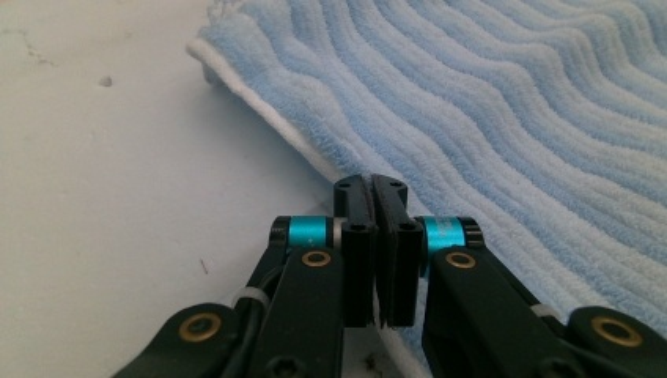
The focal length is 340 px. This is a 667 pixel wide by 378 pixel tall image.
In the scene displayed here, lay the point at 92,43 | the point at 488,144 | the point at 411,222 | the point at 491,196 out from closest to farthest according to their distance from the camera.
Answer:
1. the point at 411,222
2. the point at 491,196
3. the point at 488,144
4. the point at 92,43

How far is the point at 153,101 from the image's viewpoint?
14.6 centimetres

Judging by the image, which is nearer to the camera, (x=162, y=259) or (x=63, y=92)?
(x=162, y=259)

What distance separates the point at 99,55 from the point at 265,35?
3.38 inches

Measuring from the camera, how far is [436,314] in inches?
2.73

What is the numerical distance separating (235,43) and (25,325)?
0.111 metres

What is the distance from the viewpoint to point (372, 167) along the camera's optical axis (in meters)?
0.109

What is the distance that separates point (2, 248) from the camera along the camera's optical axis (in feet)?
0.363

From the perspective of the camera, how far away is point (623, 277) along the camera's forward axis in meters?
0.091

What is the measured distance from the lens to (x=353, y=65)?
0.157 m

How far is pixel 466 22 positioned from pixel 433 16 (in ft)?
0.058

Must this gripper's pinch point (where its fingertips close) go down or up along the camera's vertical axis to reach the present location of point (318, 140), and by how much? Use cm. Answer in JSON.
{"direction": "up", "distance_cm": 2.3}

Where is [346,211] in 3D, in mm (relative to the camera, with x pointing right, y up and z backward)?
(3, -6, -87)

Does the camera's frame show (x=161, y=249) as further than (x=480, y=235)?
Yes

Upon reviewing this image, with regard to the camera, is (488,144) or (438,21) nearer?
(488,144)

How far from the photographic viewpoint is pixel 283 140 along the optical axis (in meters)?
0.131

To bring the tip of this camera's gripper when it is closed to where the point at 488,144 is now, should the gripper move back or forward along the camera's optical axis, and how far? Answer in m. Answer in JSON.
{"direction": "forward", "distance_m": 0.021}

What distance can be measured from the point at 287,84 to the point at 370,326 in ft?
0.302

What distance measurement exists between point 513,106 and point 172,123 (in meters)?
0.143

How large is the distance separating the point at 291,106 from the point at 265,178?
0.028 metres

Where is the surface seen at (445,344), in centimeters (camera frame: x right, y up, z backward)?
(2.3, -3.1, -6.9)

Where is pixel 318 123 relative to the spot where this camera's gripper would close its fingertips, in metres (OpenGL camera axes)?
(-0.015, 0.030, -0.002)

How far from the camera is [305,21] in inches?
6.20

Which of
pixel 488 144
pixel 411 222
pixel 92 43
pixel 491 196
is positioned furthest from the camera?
pixel 92 43

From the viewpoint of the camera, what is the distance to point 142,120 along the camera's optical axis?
14.0 centimetres

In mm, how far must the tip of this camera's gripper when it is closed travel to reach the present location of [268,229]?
32

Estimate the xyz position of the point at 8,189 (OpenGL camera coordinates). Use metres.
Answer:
(-0.117, 0.000, -0.122)
